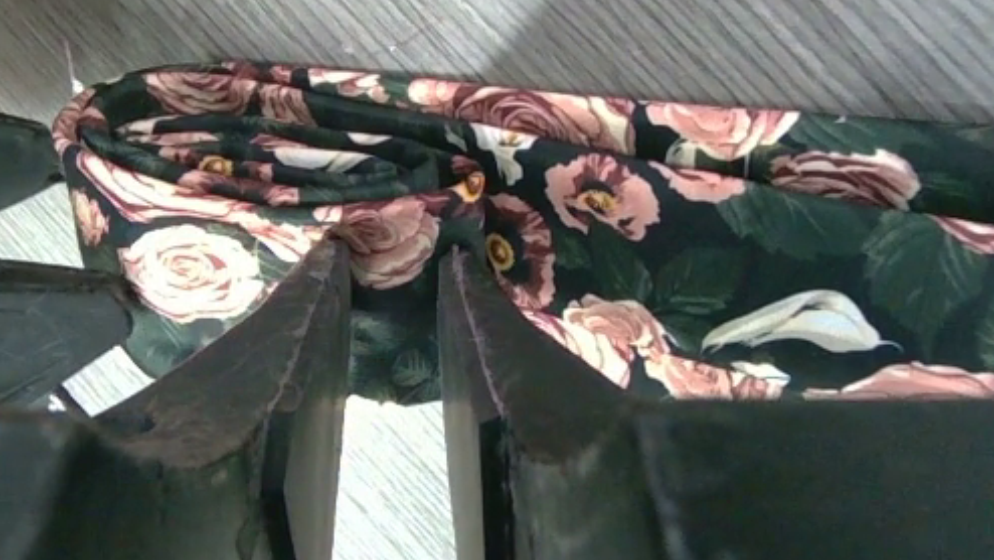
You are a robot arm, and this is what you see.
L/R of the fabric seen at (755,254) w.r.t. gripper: right
